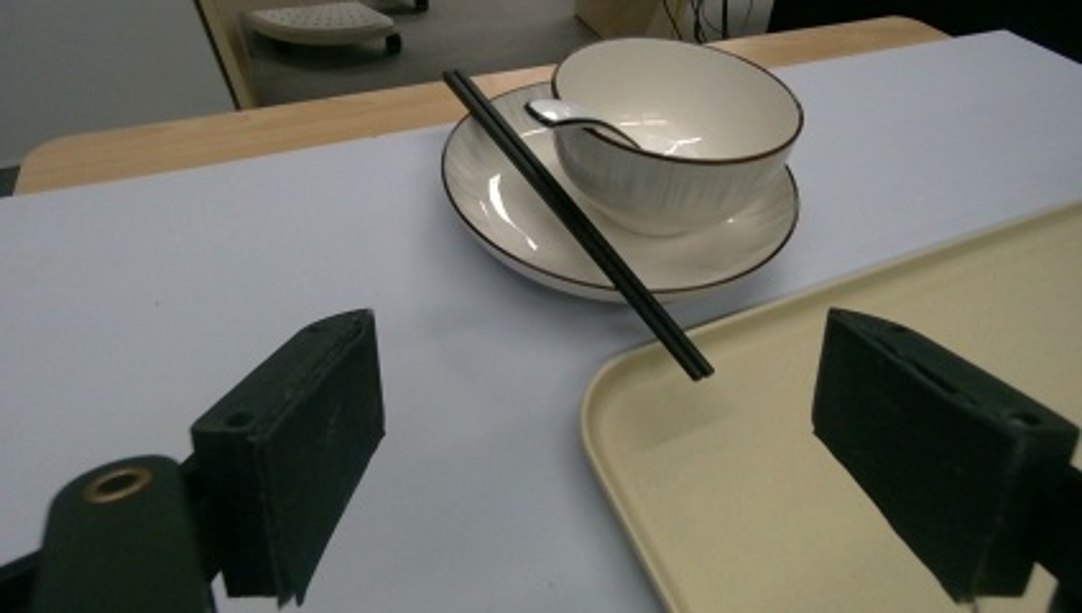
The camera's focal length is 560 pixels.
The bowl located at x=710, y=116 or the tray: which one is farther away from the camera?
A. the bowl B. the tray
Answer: A.
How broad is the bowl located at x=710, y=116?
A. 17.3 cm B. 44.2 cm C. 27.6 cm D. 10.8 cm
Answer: D.
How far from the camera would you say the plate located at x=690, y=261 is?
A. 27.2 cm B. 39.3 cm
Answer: A.
